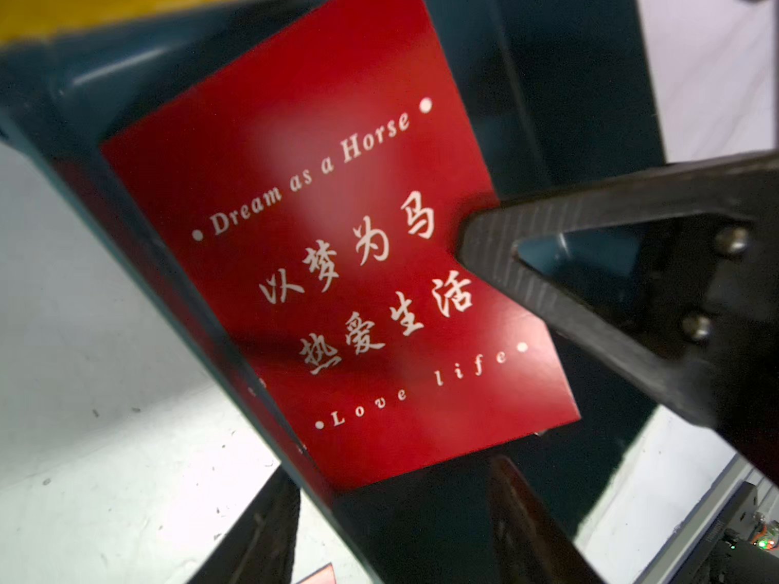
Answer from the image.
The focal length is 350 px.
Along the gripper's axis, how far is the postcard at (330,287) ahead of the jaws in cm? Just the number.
3.4
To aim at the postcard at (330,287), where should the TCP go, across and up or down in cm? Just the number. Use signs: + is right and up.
-1.7, +3.6
